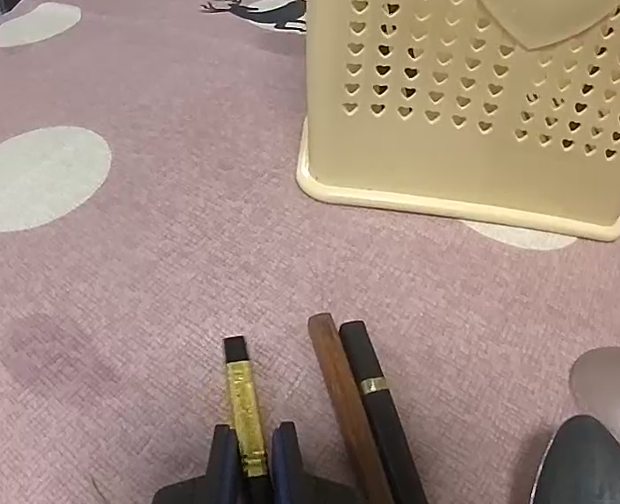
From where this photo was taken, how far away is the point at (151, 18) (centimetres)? 32.4 cm or so.
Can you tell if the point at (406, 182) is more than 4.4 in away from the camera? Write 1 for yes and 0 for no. 1
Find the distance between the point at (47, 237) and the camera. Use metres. Its depth is about 0.176 m.
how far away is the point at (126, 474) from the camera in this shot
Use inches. The depth is 4.7 in.
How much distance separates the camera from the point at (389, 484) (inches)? It's 4.7 in away.
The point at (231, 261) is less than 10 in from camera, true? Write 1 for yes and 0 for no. 1
